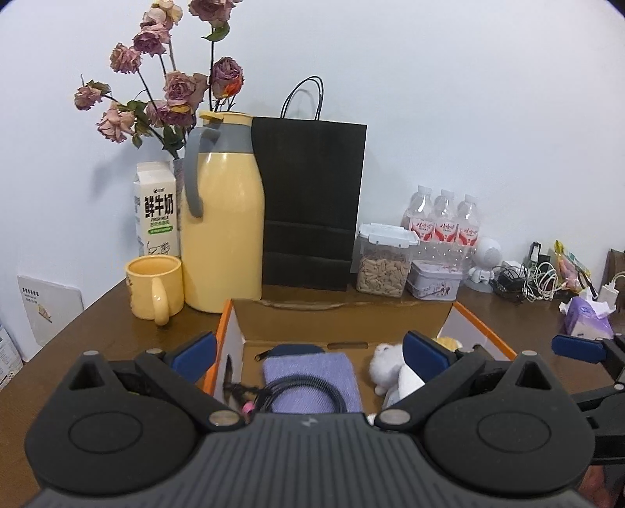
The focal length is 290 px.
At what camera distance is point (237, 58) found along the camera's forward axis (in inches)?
21.01

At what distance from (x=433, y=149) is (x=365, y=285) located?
0.354 m

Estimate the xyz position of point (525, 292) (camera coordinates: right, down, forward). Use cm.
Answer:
(56.9, 8.3, 61.9)

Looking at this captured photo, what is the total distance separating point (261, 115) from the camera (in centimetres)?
58.1

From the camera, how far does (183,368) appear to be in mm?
102

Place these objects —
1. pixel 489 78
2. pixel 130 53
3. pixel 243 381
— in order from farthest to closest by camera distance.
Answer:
pixel 489 78 → pixel 130 53 → pixel 243 381

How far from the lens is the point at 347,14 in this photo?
492 millimetres

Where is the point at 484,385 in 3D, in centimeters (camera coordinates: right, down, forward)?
(5.9, 4.2, 8.0)

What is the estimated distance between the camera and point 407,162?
615 mm

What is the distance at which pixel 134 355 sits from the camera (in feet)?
1.043

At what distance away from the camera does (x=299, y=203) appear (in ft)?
1.776

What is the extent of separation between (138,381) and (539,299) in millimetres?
859

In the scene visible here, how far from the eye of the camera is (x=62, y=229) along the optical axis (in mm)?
661

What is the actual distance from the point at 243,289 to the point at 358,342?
19.7 centimetres

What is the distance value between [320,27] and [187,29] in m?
0.325

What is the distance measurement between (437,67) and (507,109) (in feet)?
0.725

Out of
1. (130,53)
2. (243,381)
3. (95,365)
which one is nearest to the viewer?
(95,365)

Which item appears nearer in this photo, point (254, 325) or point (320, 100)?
point (254, 325)

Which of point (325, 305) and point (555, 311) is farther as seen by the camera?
point (555, 311)

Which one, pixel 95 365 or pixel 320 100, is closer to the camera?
pixel 95 365

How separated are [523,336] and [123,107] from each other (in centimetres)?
84.2

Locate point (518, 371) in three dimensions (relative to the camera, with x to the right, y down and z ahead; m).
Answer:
(0.067, 0.035, 0.072)

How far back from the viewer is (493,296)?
61.5 cm
